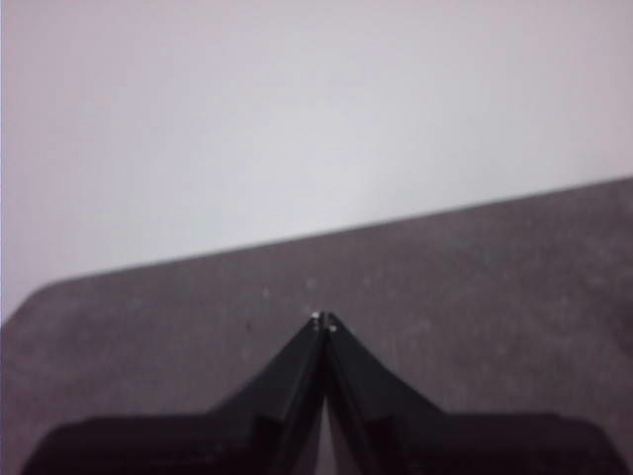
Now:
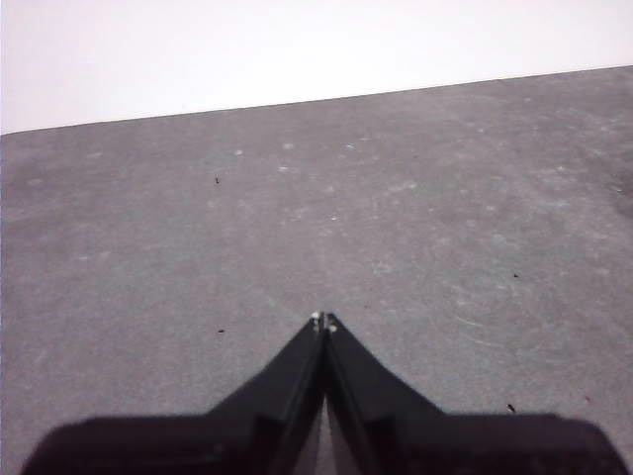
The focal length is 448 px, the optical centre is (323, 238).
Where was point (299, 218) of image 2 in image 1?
hidden
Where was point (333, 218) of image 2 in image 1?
hidden
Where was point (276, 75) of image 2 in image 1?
[295, 215]
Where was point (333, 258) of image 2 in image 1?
hidden
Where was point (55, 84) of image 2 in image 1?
[102, 239]
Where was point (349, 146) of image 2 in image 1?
[366, 284]
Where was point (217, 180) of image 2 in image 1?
[247, 329]
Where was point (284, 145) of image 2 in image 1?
[306, 286]
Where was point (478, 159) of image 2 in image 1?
[485, 295]
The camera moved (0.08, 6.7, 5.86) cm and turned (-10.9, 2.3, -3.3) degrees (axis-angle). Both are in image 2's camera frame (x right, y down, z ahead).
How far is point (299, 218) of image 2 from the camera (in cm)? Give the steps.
Same point in image 1: hidden, so can't triangulate
Depth ≈ 43.9 cm
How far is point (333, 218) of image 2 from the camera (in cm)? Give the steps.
Same point in image 1: hidden, so can't triangulate
Depth ≈ 43.6 cm
